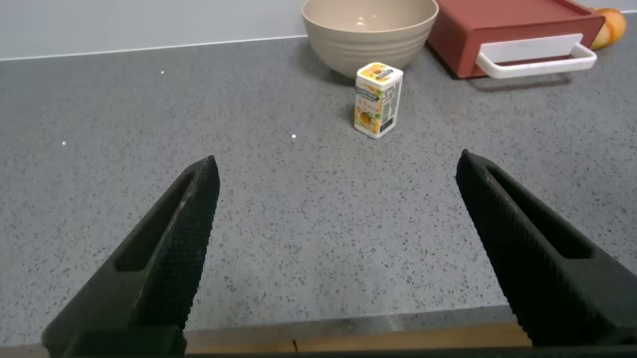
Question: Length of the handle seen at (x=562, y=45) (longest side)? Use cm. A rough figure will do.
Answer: 16

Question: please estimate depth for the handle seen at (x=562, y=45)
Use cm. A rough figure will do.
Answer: 46

